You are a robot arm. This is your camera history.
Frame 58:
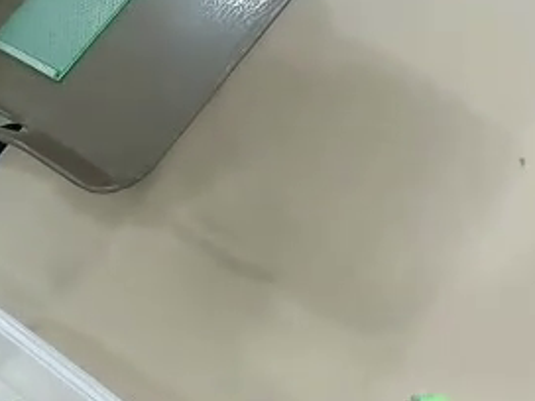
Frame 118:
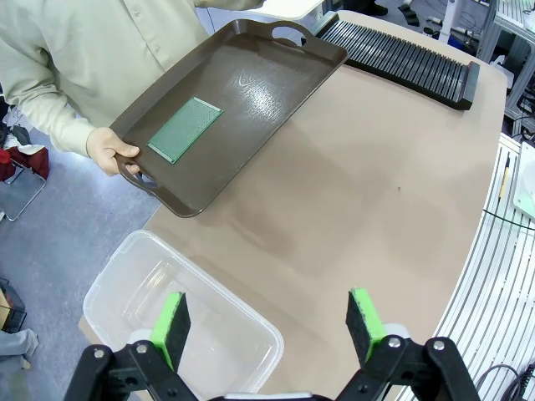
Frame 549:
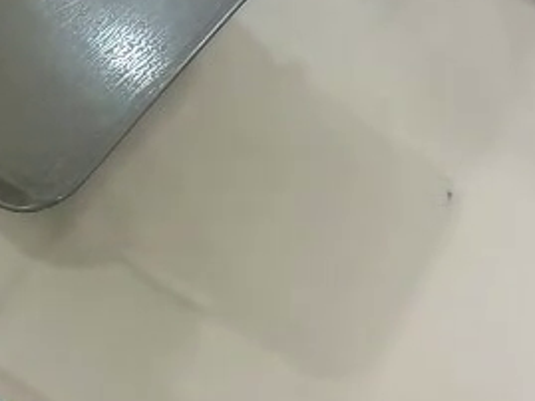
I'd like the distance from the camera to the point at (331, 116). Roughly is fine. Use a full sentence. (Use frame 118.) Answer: Looking through the camera, the point at (331, 116) is about 657 millimetres away.
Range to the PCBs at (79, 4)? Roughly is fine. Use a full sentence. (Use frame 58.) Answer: The PCBs at (79, 4) has a depth from the camera of 483 millimetres.
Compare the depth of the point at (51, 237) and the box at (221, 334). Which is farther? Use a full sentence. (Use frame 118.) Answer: Of the point at (51, 237) and the box at (221, 334), the one farther from the camera is the point at (51, 237).
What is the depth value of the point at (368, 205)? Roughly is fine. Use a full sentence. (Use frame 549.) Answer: The distance from the camera to the point at (368, 205) comes out to 595 millimetres.
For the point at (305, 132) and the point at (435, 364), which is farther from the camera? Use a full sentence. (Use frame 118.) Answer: As for the point at (305, 132) and the point at (435, 364), the farther away is the point at (305, 132).
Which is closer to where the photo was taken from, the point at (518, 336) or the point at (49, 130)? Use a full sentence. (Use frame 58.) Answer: Between the point at (49, 130) and the point at (518, 336), the nearer to the camera turns out to be the point at (49, 130).
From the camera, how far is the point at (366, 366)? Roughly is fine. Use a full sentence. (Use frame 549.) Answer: Seen from the camera, the point at (366, 366) lies at a depth of 533 millimetres.
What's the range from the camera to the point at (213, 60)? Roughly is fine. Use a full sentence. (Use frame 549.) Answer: The distance from the camera to the point at (213, 60) comes out to 662 millimetres.
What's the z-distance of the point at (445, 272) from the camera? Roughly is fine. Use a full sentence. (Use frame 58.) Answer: The camera sees the point at (445, 272) at a depth of 547 millimetres.
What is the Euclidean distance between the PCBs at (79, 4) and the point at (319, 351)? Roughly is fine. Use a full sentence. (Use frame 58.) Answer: The distance separating the PCBs at (79, 4) and the point at (319, 351) is roughly 311 millimetres.
